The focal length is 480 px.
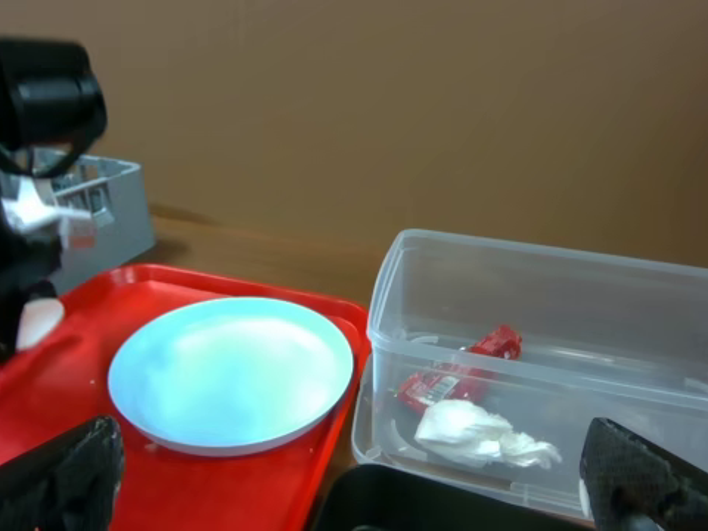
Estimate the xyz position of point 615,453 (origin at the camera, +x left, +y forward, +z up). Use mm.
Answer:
(-46, 84, -33)

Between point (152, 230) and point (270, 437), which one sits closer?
point (270, 437)

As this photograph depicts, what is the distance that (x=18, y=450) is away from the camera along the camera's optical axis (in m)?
0.31

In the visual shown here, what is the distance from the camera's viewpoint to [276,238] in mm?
651

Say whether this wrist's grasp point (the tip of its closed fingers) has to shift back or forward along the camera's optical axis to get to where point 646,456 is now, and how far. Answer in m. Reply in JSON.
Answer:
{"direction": "back", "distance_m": 0.019}

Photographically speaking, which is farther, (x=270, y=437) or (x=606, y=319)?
(x=606, y=319)

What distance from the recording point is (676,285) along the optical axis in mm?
391

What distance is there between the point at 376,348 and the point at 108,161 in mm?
469

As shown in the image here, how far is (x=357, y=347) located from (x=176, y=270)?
0.22 metres

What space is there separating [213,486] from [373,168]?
0.42 m

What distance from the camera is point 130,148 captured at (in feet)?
2.21

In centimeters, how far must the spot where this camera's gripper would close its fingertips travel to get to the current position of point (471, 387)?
19.2

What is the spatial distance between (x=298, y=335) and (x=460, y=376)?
19.8cm

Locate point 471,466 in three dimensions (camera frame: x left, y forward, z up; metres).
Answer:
(-0.074, 0.304, -0.128)

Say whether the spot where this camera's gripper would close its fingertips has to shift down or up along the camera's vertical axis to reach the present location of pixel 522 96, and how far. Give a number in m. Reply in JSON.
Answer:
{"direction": "up", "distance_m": 0.221}

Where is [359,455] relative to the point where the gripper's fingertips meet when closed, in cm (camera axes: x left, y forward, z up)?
(-0.4, 22.3, -9.2)

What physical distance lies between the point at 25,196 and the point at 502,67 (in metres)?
0.46

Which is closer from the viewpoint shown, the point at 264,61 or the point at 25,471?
the point at 25,471

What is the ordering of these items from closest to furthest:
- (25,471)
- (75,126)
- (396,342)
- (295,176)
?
1. (25,471)
2. (396,342)
3. (75,126)
4. (295,176)

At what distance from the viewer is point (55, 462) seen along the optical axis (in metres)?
0.07

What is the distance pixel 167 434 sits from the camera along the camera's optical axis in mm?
311

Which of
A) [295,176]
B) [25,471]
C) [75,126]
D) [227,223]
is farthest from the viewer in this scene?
[227,223]

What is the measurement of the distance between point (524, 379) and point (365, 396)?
0.14 metres

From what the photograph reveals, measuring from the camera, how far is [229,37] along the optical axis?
22.68 inches

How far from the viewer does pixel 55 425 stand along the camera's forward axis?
32.8 cm

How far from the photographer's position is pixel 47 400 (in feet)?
1.14

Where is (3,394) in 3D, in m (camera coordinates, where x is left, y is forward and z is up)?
(0.259, 0.350, -0.096)
